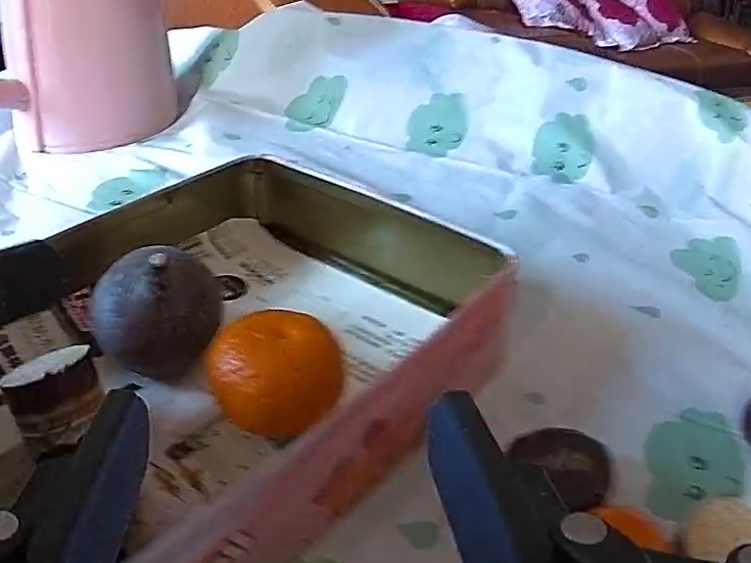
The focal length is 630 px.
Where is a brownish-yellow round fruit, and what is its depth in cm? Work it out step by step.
Location: (274, 366)
Edges: (218, 402), (336, 343)
Span in pixels = sqrt((336 - 218)**2 + (402 - 343)**2) = 132 px
Actual span ~ 4.3 cm
Distance from the camera = focal length * actual span / span in pixels = 630 * 4.3 / 132 = 20.5 cm
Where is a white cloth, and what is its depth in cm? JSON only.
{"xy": [705, 254], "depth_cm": 30.1}
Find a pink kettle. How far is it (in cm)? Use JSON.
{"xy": [86, 80], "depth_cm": 43.0}
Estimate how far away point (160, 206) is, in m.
0.281
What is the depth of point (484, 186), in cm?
37.5
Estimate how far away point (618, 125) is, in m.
0.382
